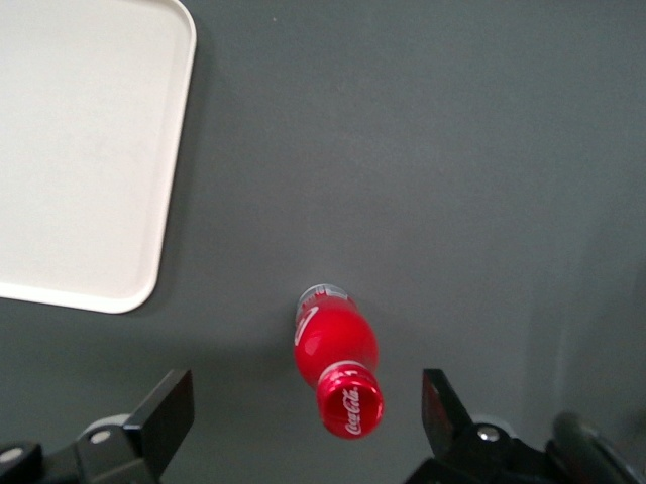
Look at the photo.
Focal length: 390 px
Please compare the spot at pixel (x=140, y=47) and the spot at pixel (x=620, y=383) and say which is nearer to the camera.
The spot at pixel (x=140, y=47)
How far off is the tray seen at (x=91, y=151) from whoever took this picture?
31.8 cm
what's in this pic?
A red Coca-Cola bottle on a dark grey surface, with part of a white tray at the upper left and black gripper fingers at the bottom edge.
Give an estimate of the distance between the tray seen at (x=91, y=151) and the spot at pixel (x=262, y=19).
18.1 cm
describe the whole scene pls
The view looks down on a plain dark grey surface with a pale, round-cornered tray partly in frame at the upper left. A red bottle with a Coca-Cola cap is near the lower middle. Two black gripper fingers come in from the bottom corners, and the bottle isn't being held.
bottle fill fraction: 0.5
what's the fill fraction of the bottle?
The bottle's fill fraction is 0.5.
